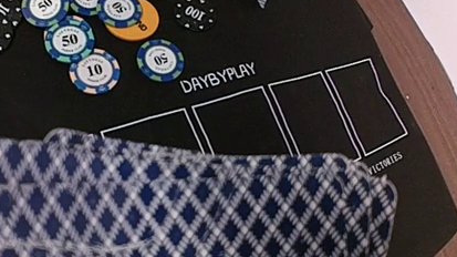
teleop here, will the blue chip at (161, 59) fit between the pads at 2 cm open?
no
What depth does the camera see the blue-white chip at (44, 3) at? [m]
0.274 m.
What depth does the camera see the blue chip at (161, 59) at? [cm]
About 30.3 cm from the camera.
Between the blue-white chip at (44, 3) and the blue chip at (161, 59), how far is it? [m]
approx 0.108 m
